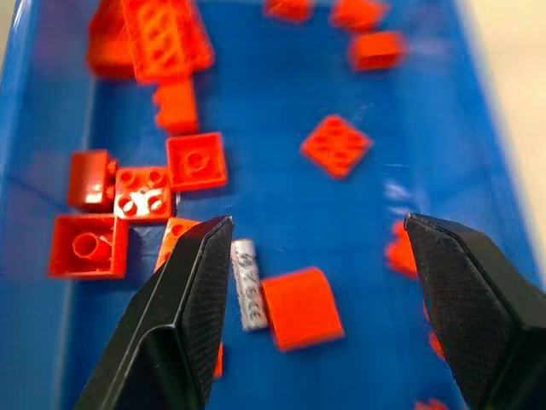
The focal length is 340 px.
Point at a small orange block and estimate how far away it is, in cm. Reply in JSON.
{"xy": [304, 318], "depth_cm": 16.1}
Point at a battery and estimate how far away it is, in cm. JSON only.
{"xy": [243, 251], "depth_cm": 18.0}
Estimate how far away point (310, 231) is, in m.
0.197
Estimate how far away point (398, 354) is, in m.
0.179
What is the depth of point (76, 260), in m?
0.165
